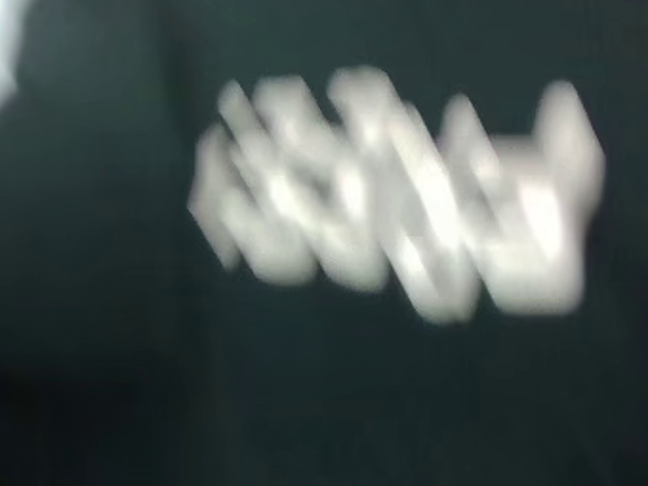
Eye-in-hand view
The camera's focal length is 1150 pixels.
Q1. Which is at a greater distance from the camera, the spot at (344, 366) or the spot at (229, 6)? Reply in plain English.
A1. The spot at (229, 6) sits farther back.

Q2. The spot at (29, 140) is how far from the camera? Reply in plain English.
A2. The spot at (29, 140) sits about 518 millimetres away.

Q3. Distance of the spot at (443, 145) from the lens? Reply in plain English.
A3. 360 millimetres from the camera.

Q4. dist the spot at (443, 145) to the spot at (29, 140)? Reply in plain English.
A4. I'd say 232 millimetres.

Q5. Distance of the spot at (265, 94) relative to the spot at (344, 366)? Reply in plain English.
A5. About 107 millimetres apart.

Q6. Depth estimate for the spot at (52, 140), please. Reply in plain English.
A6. That's 507 millimetres.

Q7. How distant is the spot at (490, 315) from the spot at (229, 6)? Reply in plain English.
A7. I get 171 millimetres.

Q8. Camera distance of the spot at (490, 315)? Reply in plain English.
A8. Depth: 346 millimetres.

